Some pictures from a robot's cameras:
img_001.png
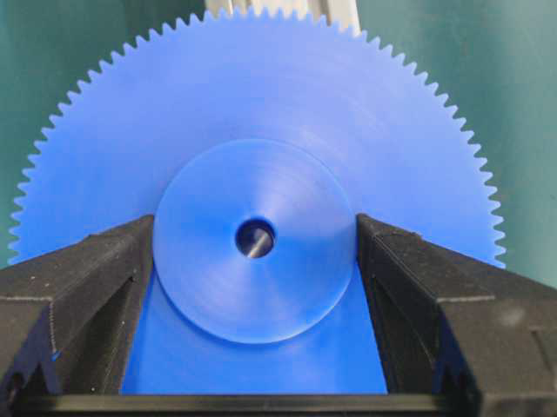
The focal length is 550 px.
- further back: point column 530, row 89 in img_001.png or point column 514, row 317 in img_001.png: Point column 530, row 89 in img_001.png.
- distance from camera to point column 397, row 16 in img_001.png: 24.1 cm.
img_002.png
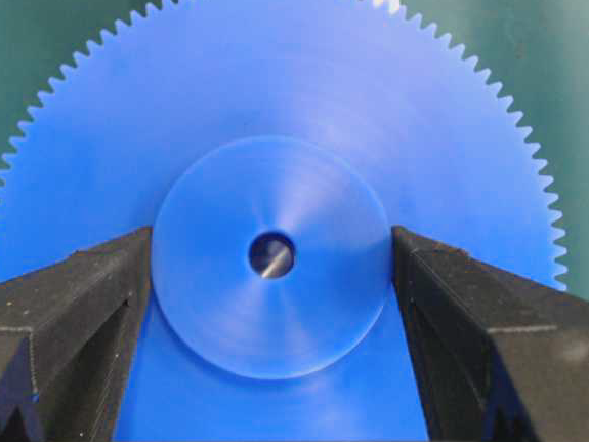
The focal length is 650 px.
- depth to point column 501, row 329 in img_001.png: 8.9 cm.
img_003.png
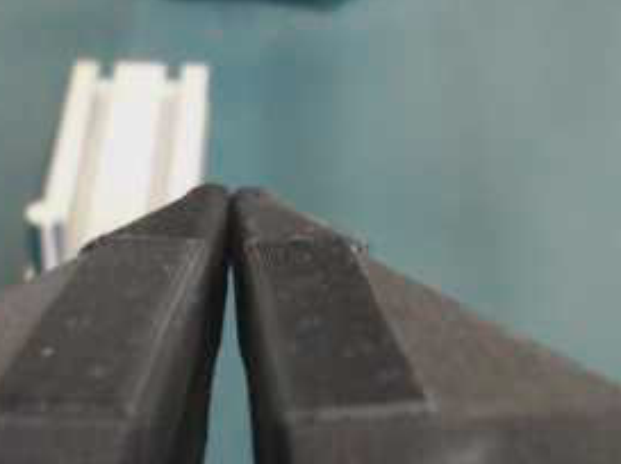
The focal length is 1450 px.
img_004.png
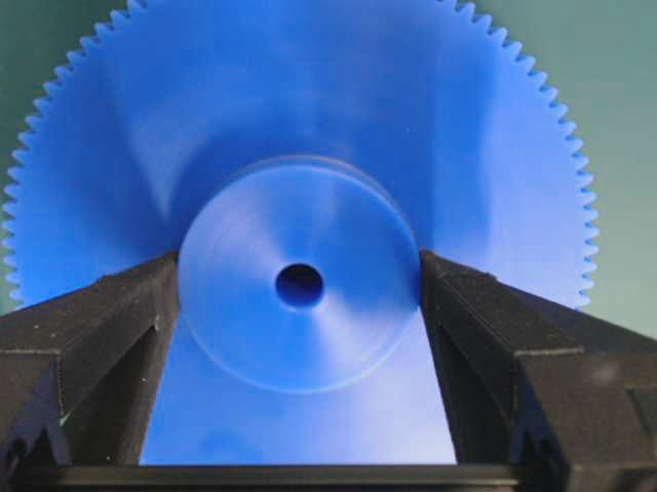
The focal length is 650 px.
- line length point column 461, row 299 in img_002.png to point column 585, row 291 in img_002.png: 15.0 cm.
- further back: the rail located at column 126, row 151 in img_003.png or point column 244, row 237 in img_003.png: The rail located at column 126, row 151 in img_003.png.
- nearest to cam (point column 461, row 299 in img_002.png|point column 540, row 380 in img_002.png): Point column 540, row 380 in img_002.png.
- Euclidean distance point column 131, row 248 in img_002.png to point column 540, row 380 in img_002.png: 9.1 cm.
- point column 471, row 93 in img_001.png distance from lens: 23.9 cm.
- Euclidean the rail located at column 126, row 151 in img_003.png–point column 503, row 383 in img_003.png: 50.9 cm.
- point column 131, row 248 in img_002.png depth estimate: 14.4 cm.
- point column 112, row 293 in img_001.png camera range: 13.1 cm.
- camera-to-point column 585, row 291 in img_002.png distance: 23.7 cm.
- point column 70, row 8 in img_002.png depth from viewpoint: 23.8 cm.
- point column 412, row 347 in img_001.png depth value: 13.1 cm.
